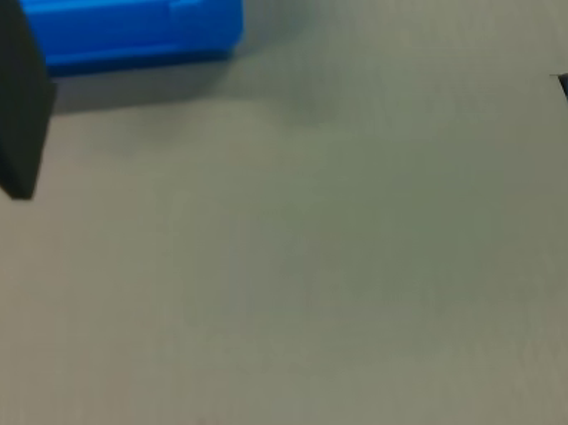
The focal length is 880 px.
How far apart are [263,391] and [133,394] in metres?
0.046

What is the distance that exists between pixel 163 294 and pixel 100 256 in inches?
1.20

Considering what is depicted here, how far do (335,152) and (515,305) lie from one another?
10.0 centimetres

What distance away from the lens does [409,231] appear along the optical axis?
0.358 meters

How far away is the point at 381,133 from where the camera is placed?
385mm

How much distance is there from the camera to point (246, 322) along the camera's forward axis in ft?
1.102

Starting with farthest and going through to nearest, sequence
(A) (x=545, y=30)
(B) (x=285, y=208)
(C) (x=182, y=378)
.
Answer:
(A) (x=545, y=30), (B) (x=285, y=208), (C) (x=182, y=378)

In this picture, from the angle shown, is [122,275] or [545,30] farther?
[545,30]

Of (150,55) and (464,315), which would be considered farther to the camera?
(150,55)

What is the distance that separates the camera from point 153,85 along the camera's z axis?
0.399m

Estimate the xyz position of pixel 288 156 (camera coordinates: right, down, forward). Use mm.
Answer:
(2, -24, 378)

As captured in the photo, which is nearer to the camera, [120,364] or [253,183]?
[120,364]

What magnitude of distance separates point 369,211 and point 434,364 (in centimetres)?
7.0

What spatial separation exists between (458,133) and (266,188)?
8.9 centimetres

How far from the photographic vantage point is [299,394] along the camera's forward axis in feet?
1.052

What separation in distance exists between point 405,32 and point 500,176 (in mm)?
91

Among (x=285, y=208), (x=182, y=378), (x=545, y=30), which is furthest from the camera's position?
(x=545, y=30)

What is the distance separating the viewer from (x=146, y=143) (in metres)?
0.381

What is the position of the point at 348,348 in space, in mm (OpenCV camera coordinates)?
(24, 51, 330)

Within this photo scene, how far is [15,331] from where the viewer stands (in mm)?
334

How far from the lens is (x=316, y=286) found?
344 mm

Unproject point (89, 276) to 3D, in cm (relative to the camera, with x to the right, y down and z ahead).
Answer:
(-7.5, 2.5, 34.7)

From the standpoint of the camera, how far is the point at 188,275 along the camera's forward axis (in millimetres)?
347
